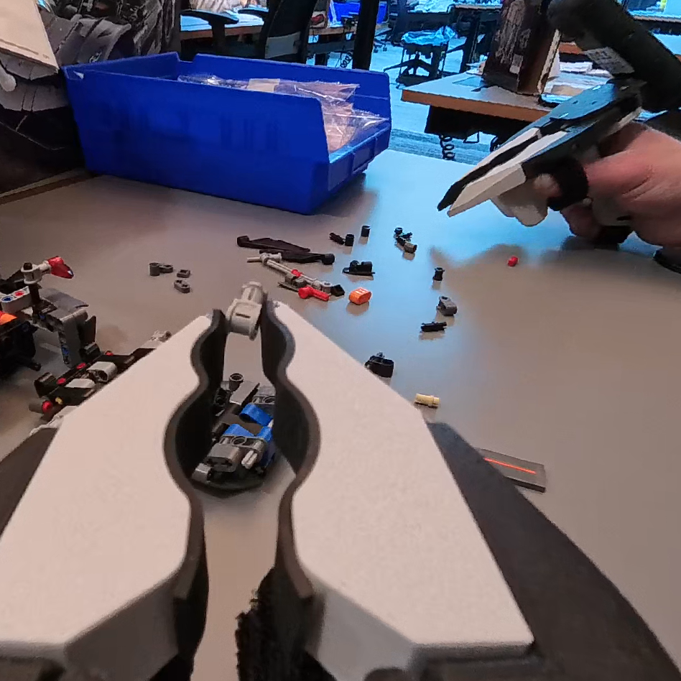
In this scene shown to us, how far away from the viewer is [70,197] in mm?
536

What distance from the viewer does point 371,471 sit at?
86 mm

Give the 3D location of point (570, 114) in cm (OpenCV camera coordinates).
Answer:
(17.3, -17.7, 51.2)

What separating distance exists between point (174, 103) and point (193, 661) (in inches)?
19.57

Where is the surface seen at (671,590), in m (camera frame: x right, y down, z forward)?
(0.120, 0.095, 0.237)

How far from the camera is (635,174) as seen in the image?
0.50m

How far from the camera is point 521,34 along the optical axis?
1908 mm

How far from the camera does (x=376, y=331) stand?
14.96 inches

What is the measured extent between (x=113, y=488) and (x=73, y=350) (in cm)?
24.7

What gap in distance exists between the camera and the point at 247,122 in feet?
1.72

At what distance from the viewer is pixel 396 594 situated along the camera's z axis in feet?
0.23

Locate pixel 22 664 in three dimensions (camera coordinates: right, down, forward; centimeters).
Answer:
(-3.4, 3.4, 5.4)

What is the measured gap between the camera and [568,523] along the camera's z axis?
259 millimetres

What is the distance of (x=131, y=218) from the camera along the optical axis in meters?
0.50
